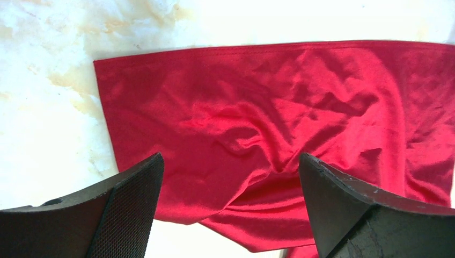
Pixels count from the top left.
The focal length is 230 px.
(1) please estimate depth for the cloth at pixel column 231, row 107
(a) 23.2 centimetres (b) 15.6 centimetres
Solution: a
(2) aim check on the cloth, tolerance 5 centimetres
(a) No (b) Yes
Solution: b
